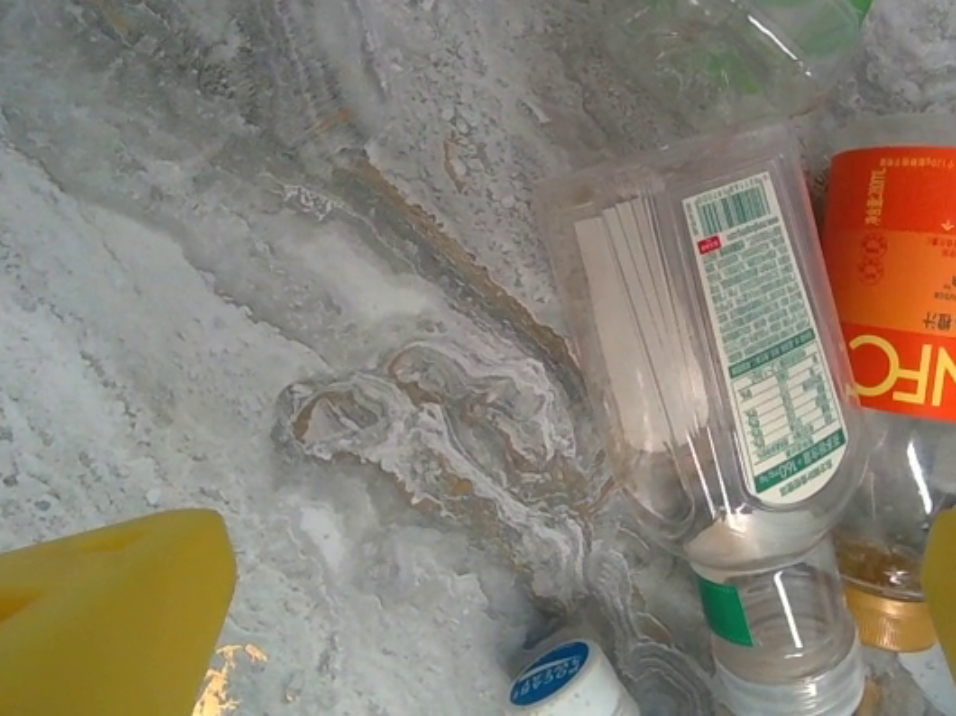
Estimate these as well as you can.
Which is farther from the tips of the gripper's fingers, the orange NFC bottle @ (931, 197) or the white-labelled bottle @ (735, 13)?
the orange NFC bottle
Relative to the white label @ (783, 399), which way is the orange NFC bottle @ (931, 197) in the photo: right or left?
right
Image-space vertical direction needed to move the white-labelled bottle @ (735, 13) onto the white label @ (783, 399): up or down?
down
